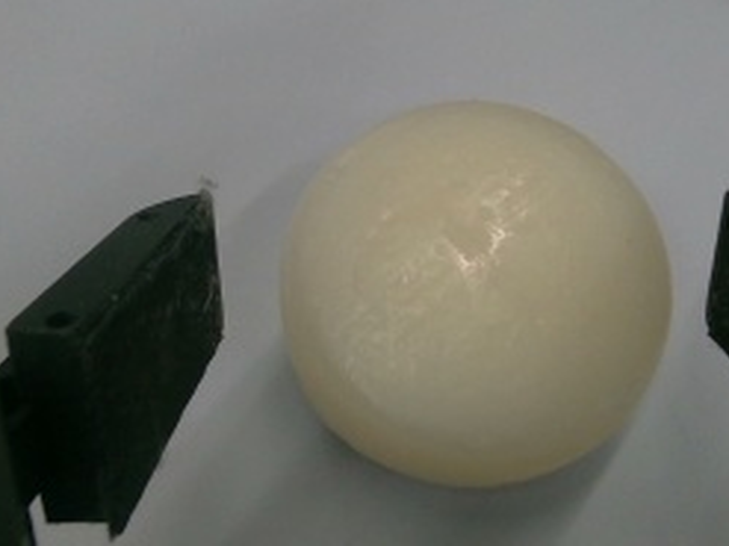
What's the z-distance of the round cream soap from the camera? About 9.9 cm
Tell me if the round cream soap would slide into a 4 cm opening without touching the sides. Nope
